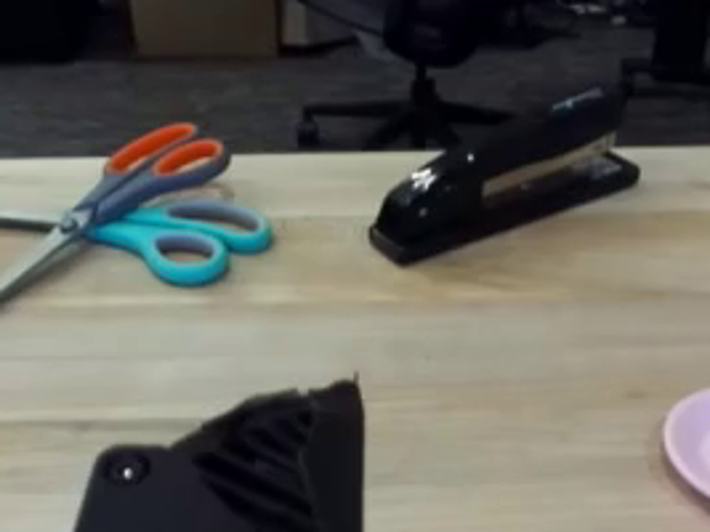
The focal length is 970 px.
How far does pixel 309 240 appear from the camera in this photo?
0.570m

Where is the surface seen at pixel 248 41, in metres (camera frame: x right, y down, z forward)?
(-0.353, -0.743, 3.290)

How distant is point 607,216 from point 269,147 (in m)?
2.148

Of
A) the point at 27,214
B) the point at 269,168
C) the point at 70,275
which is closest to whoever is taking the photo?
the point at 70,275

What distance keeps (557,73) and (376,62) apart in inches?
23.38

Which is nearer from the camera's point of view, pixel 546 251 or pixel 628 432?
pixel 628 432

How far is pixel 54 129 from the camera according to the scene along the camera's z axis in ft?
9.128

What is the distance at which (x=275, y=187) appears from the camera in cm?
62.4

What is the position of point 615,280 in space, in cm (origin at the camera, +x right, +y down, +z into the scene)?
(14.3, 0.8, 53.1)

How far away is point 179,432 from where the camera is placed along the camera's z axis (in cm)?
43.3

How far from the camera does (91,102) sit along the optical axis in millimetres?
2953

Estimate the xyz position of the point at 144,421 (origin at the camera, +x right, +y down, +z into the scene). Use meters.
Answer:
(-0.096, 0.071, 0.439)

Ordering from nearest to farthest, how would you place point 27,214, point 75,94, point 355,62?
1. point 27,214
2. point 75,94
3. point 355,62

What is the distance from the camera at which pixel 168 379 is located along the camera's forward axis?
0.465 meters

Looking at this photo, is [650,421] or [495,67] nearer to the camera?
[650,421]

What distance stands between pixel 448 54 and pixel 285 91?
0.975 meters

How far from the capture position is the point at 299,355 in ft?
1.573

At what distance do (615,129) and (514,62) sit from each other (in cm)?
265.7

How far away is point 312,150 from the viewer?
106.37 inches

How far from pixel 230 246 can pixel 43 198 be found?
142 mm

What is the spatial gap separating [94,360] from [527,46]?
2.999m

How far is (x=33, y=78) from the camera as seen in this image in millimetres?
3126

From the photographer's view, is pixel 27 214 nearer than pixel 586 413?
No
